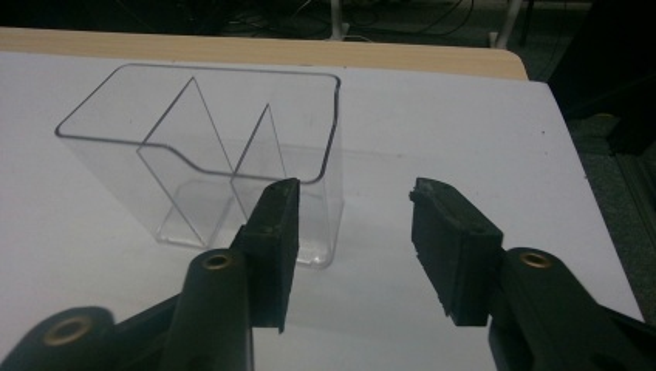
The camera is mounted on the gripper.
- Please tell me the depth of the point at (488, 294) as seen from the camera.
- 74mm.
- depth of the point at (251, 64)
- 369mm.
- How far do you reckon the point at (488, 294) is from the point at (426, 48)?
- 394mm.
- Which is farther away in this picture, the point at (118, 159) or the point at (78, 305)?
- The point at (78, 305).
